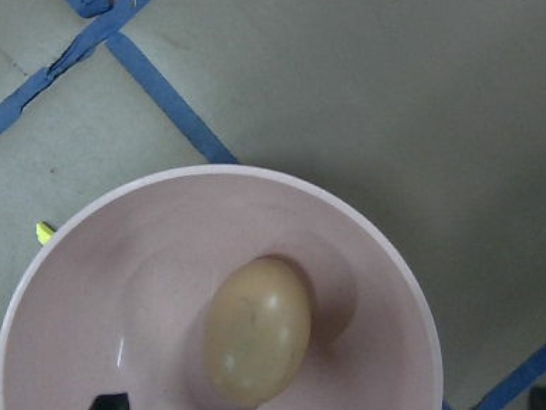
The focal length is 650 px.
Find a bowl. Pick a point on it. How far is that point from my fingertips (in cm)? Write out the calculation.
Where the fingertips would meet: at (325, 408), depth ≈ 16.0 cm
Bowl: at (107, 306), depth ≈ 26.7 cm
Forward = object depth − fingertip depth = 26.7 − 16.0 = 10.7 cm
Right of the fingertips ≈ -8.2 cm
Down from the fingertips ≈ -0.3 cm
Total distance = √(forward² + right² + down²) = √(10.7² + (-8.2)² + (-0.3)²) = 13.5 cm
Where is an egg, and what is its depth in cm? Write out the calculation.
Pixel: (260, 309)
Edge pixels: (257, 260), (257, 405)
Apparent size = 405 − 260 = 145 px
Actual size ≈ 5.4 cm
Distance from the camera = focal length × actual size / apparent size = 650 × 5.4 / 145 = 24.2 cm
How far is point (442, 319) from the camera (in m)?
0.286
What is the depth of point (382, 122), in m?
0.279
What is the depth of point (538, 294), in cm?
28.6
